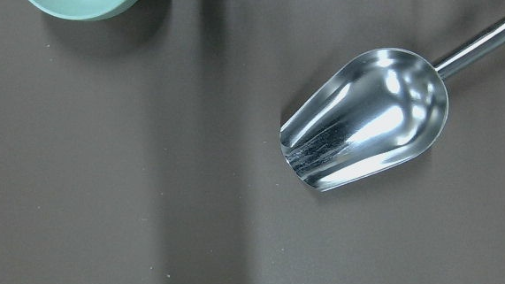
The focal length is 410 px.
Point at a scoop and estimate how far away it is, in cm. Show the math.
Pixel: (378, 113)
Edge pixels: (395, 48), (432, 144)
Size in pixels = √((432 − 395)² + (144 − 48)²) = 103 px
Physical size ≈ 8.6 cm
Depth = focal length × physical size ÷ size in pixels = 410 × 8.6 ÷ 103 = 34.2 cm
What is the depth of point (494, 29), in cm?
32.0
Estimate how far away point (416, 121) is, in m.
0.352
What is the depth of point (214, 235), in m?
0.404
